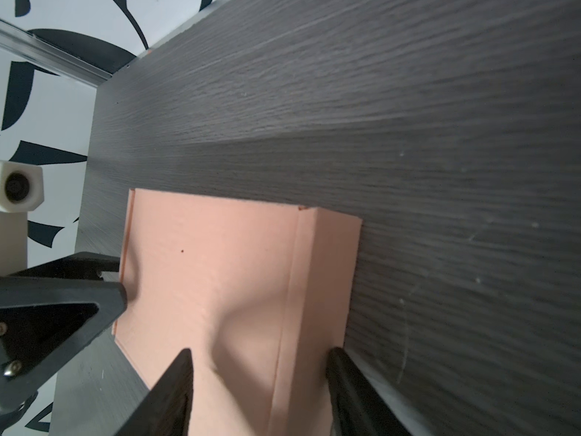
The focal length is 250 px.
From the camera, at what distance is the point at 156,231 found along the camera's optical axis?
0.447 feet

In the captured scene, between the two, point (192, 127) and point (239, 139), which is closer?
point (239, 139)

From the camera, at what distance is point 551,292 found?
79 mm

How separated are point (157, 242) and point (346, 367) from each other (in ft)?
0.368

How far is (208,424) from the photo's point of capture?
9.4cm

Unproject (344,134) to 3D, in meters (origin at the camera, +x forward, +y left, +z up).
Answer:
(0.122, -0.025, 0.037)

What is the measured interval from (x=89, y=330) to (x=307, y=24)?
8.14 inches

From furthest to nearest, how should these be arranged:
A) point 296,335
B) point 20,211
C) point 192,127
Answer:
1. point 192,127
2. point 20,211
3. point 296,335

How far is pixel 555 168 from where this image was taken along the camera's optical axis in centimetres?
8.2

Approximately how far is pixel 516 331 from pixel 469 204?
0.038 metres

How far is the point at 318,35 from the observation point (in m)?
0.137

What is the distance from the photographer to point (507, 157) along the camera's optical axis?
88mm

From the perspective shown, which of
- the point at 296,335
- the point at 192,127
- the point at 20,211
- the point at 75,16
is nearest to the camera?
the point at 296,335

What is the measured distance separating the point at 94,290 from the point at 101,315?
0.015m

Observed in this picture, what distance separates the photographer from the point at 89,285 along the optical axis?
13.0cm

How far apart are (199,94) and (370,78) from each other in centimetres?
15.0

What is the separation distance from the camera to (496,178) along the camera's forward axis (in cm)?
8.9

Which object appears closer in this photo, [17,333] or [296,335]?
[296,335]

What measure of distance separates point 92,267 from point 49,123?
1.391 ft

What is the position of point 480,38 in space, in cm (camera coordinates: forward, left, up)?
(9.6, -6.6, 5.9)

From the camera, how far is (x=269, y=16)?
163 mm

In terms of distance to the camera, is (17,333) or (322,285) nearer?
(322,285)

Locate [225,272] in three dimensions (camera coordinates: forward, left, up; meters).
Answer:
(0.097, 0.027, -0.021)
